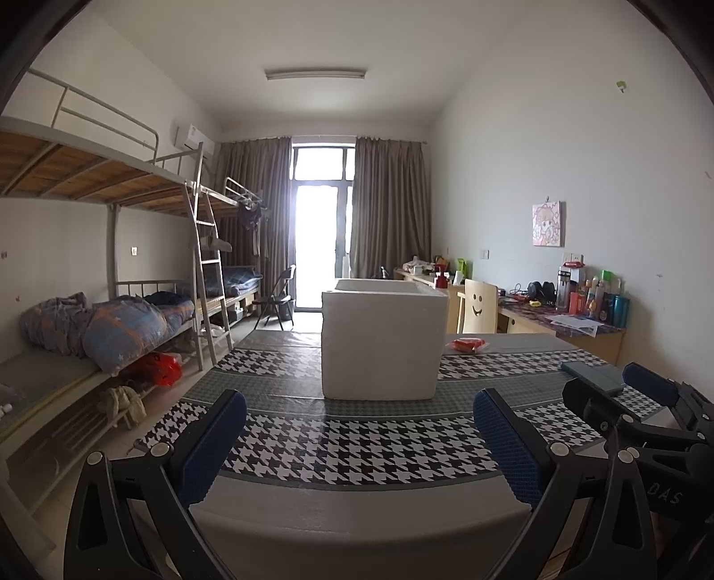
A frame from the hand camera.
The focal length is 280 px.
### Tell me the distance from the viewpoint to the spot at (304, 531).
0.168 m or so.

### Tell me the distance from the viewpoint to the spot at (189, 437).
0.070 m or so.

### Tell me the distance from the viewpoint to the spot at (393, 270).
3.858 m or so.

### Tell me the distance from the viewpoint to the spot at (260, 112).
3.106 m or so.

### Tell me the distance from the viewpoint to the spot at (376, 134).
3.606 m or so.

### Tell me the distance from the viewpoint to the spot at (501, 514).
0.174 m or so.

